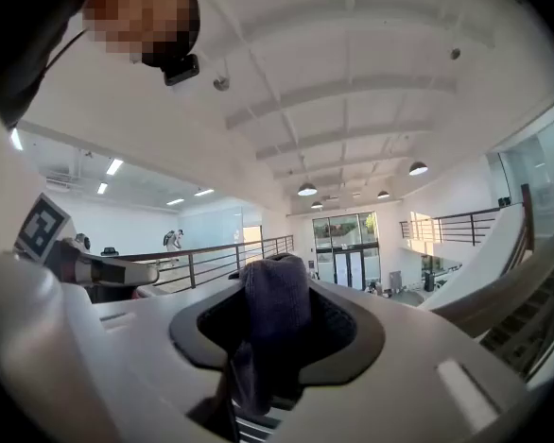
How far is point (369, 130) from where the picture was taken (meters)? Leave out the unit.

2.945

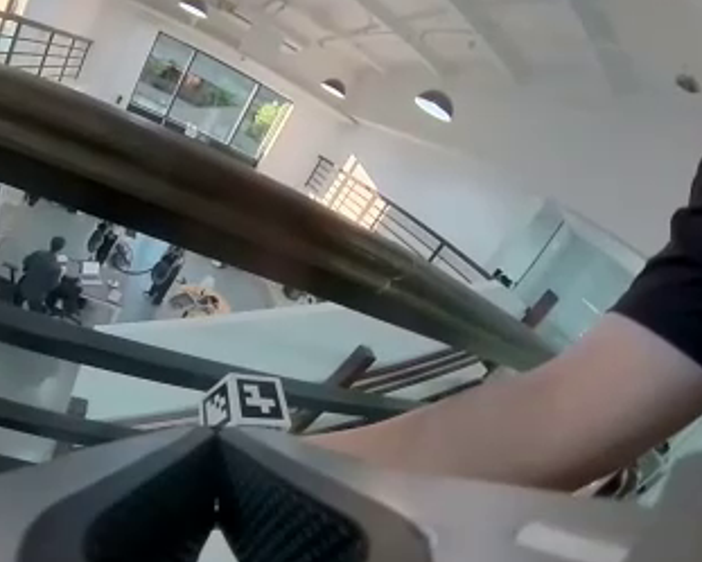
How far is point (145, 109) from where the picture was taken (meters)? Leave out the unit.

5.818

